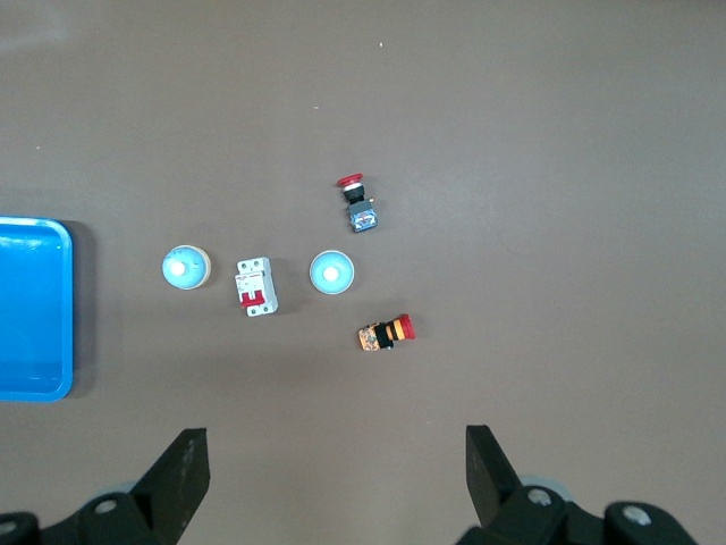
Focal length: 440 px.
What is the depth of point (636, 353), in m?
0.660
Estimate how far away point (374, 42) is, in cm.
62.1
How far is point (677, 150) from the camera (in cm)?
63.7
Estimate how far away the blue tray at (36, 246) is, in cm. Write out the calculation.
Real size ≈ 26.1 cm
Edge pixels: (36, 218), (36, 401)
Size in the image = 401 - 218 = 183 px
Distance from the camera = focal length · real size / size in the image = 440 · 26.1 / 183 = 62.8 cm
